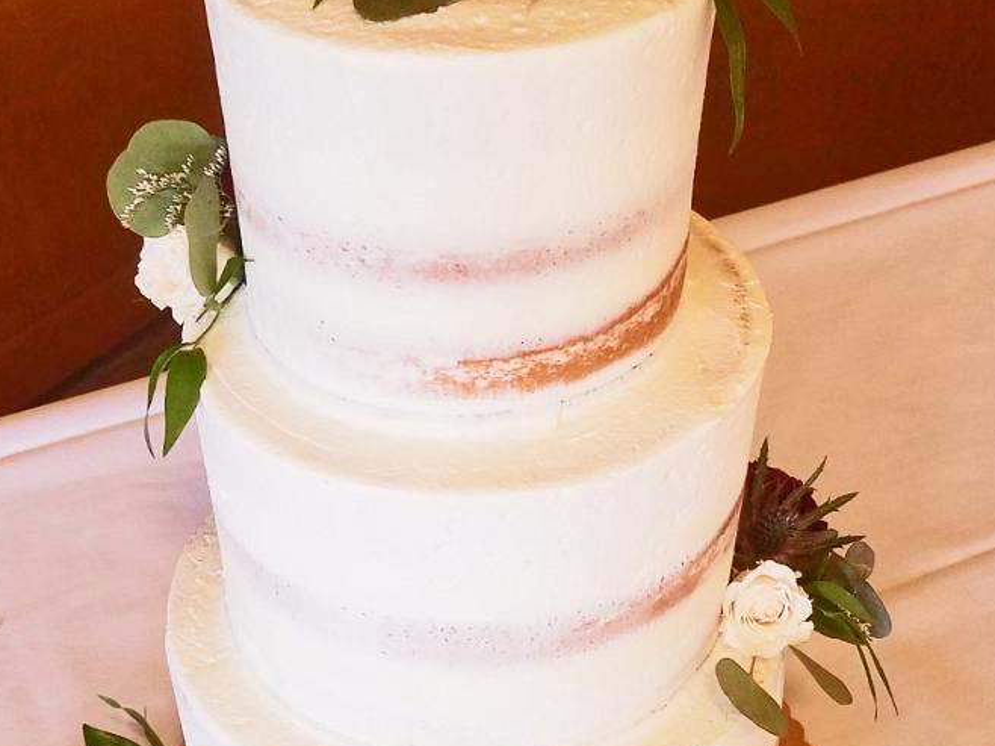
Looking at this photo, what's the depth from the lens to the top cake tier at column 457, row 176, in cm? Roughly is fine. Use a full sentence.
The camera is separated from the top cake tier at column 457, row 176 by 82 centimetres.

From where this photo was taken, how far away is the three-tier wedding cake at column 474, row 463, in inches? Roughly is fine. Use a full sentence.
The distance between the lens and the three-tier wedding cake at column 474, row 463 is 34 inches.

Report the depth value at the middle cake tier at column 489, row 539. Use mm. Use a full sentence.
The distance between the lens and the middle cake tier at column 489, row 539 is 866 millimetres.

